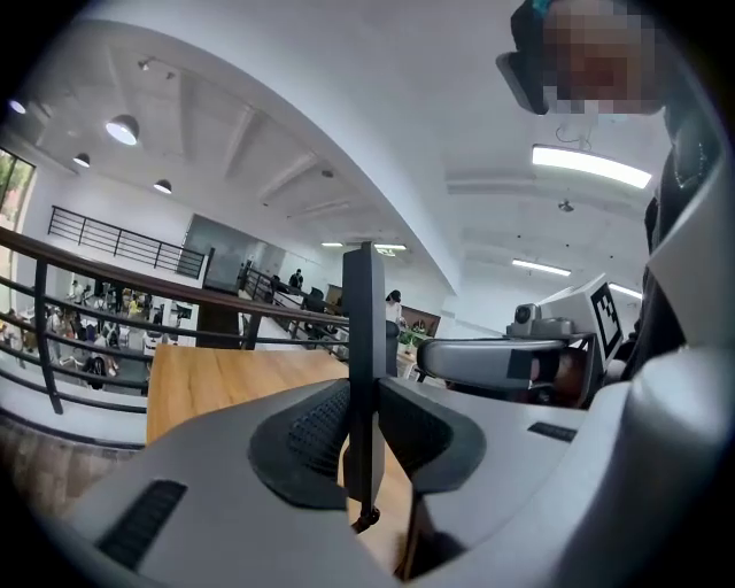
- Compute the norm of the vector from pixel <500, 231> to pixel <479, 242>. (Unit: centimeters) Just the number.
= 66.8
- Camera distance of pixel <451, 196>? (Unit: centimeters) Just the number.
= 268.9
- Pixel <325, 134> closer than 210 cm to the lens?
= yes
